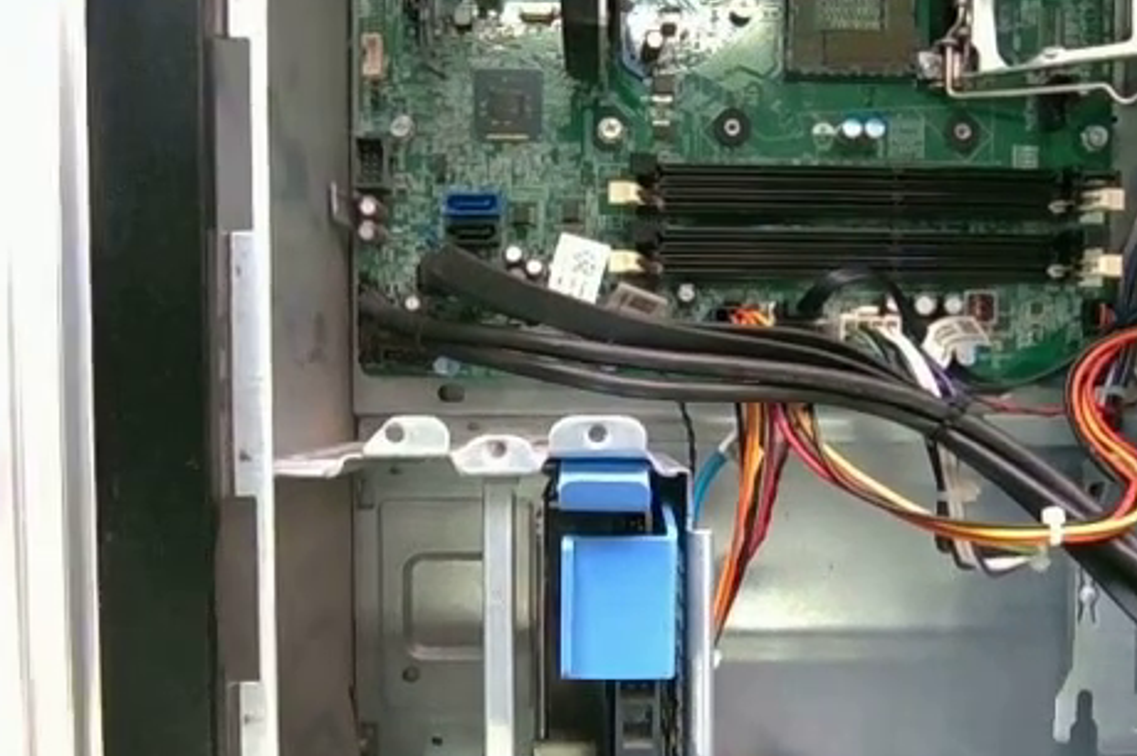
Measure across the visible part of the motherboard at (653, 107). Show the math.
Actual size ≈ 24.3 cm
Endpoints: (353, 104), (1109, 114)
Apparent size = √((1109 - 353)² + (114 - 104)²) = 756 px
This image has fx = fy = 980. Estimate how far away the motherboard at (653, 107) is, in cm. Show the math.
Distance = focal length × actual size / apparent size = 980 × 24.3 / 756 = 31.5 cm
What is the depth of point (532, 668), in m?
0.183
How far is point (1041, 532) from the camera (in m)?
0.235
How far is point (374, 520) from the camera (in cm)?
32.9
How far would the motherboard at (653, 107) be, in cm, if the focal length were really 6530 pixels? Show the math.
Distance = focal length × actual size / apparent size = 6530 × 24.3 / 756 = 209.9 cm
